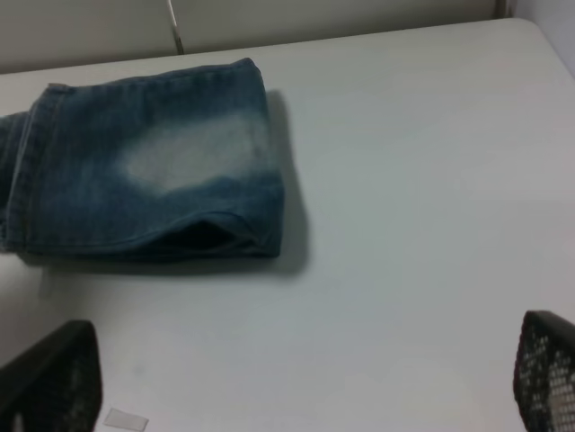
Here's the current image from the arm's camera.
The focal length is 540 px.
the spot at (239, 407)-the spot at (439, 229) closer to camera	spot at (239, 407)
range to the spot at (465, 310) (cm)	41
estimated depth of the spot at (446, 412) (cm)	36
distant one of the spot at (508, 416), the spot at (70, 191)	spot at (70, 191)
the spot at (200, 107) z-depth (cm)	54
